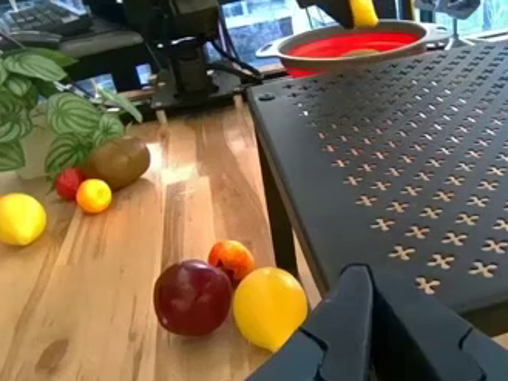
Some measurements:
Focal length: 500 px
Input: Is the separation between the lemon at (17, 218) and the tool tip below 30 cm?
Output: No
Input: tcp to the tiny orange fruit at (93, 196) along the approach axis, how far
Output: Approx. 36.1 cm
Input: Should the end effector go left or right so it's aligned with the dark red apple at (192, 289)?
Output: Left
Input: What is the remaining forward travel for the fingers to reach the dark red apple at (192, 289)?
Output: Approx. 16.6 cm
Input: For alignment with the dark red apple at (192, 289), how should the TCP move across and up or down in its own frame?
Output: Left: 9.3 cm, then down: 10.0 cm
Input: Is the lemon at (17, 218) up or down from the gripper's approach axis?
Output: Down
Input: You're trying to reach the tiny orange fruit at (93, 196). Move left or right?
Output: Left
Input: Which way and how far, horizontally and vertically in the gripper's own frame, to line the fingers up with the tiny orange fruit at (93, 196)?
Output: Left: 24.2 cm, then down: 11.3 cm
